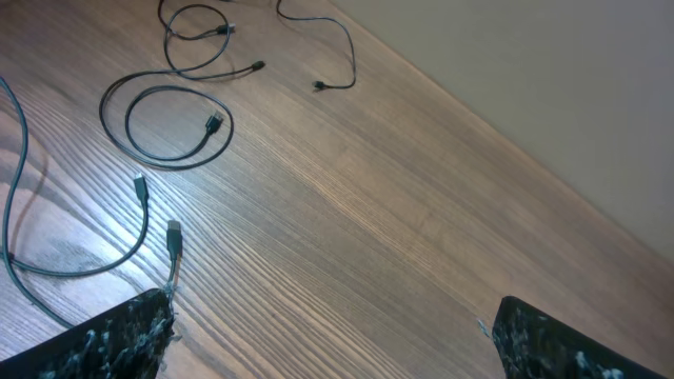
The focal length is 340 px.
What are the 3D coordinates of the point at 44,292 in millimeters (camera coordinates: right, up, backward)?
(-283, -98, -326)

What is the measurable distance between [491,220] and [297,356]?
1.270 feet

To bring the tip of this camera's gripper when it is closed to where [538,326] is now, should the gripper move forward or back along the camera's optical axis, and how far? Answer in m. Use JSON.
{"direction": "back", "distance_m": 0.019}

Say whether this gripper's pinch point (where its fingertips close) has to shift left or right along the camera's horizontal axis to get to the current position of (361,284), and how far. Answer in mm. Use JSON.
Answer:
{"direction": "right", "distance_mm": 32}

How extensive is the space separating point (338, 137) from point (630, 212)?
0.609 meters

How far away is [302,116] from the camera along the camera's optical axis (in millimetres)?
535

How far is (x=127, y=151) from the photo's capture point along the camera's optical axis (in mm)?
414

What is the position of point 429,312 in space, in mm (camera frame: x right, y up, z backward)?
(123, -164, -458)

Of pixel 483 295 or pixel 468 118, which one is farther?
pixel 468 118

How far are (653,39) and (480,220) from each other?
0.352 meters

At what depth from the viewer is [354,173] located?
521mm

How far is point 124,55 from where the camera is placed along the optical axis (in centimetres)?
47.3

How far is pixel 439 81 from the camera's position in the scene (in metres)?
0.696

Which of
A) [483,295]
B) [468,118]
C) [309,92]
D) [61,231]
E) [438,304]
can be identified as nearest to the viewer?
[61,231]

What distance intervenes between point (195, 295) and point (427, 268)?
1.006ft

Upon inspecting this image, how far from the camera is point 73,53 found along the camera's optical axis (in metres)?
0.447

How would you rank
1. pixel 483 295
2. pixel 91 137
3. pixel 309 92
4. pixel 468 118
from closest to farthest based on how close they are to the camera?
pixel 91 137, pixel 483 295, pixel 309 92, pixel 468 118

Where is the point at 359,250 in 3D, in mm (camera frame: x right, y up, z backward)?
(29, -81, -465)

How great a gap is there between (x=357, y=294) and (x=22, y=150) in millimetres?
418

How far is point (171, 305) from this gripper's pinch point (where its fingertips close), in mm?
327

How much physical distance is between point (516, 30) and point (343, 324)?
0.542 metres

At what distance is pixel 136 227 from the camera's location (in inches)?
14.94

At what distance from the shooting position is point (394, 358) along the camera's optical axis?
41.5 cm

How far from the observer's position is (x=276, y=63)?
1.858ft

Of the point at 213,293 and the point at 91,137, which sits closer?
the point at 213,293

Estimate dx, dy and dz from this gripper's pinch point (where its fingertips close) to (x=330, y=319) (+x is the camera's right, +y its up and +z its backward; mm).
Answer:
(-8, -121, -314)
